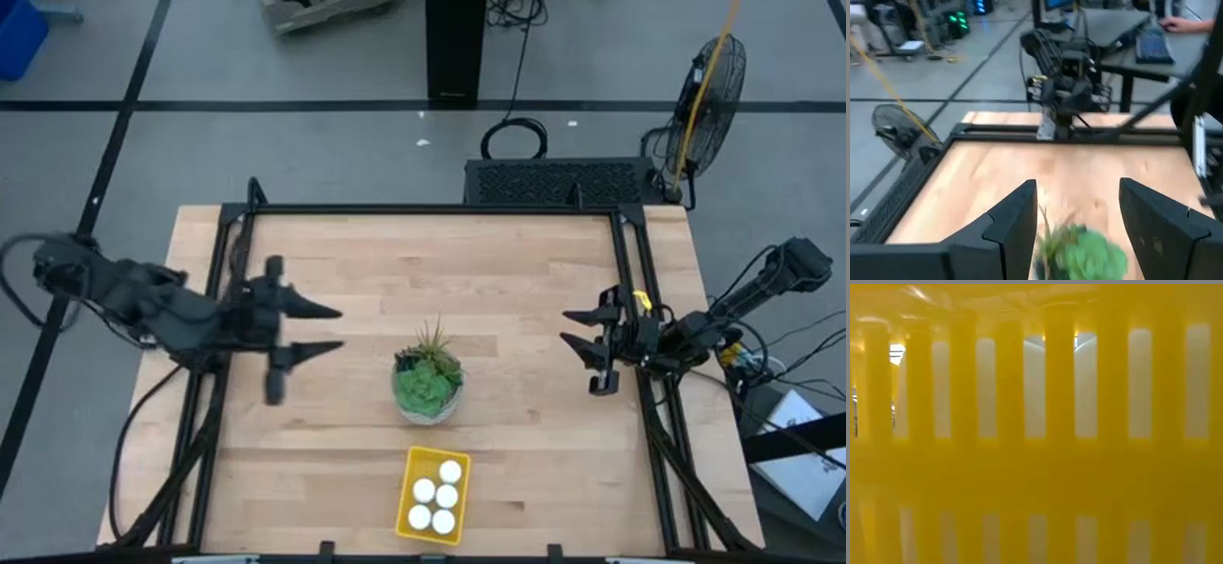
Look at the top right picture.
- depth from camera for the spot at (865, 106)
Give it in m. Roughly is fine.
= 3.03
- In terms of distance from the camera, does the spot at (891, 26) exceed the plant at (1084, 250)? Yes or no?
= Yes
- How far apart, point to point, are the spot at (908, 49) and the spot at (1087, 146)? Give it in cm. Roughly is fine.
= 440
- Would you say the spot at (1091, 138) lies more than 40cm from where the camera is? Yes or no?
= Yes
